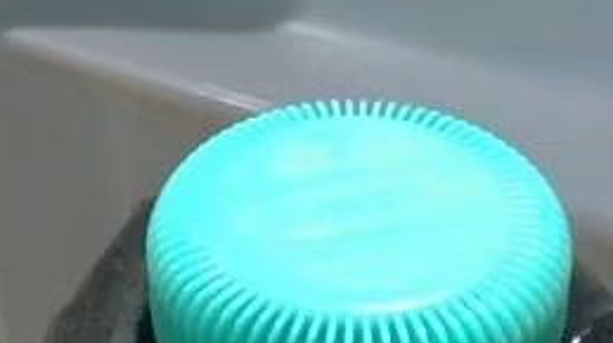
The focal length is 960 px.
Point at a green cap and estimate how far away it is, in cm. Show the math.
Pixel: (360, 259)
Edges: (150, 305), (564, 305)
Size in the image = 564 − 150 = 414 px
True size ≈ 3.0 cm
Depth = focal length × true size ÷ size in the image = 960 × 3.0 ÷ 414 = 7.0 cm
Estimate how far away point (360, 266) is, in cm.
6.7
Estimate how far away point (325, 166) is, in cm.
7.6
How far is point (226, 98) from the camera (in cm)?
33.5
